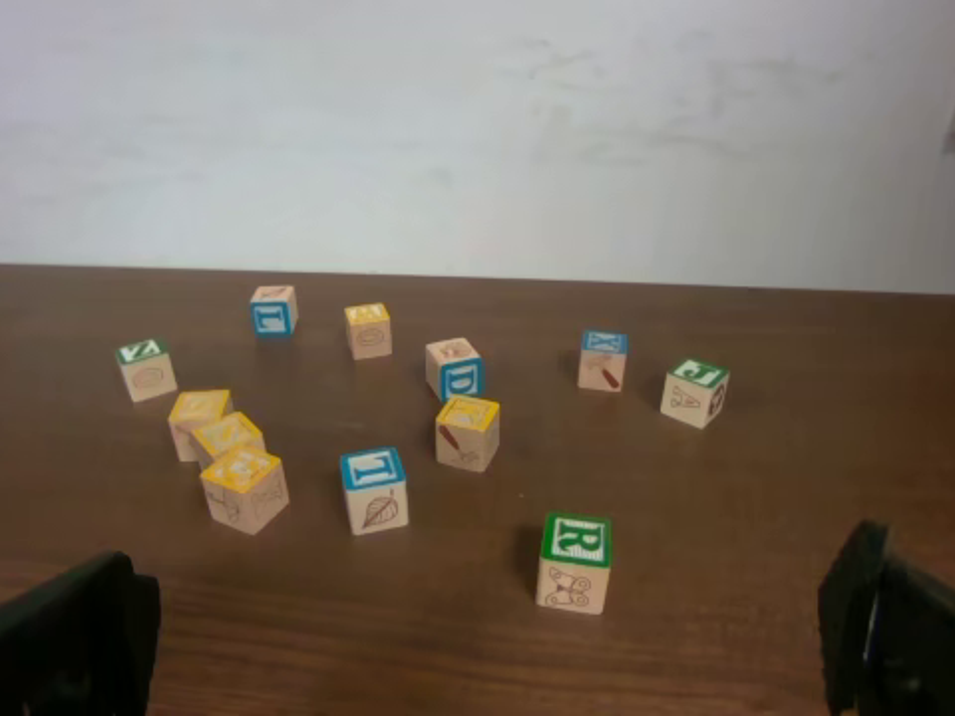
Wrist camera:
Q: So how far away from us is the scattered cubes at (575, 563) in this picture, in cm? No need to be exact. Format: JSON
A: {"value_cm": 28}
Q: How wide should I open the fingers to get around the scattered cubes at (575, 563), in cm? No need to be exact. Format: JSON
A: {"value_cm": 3}
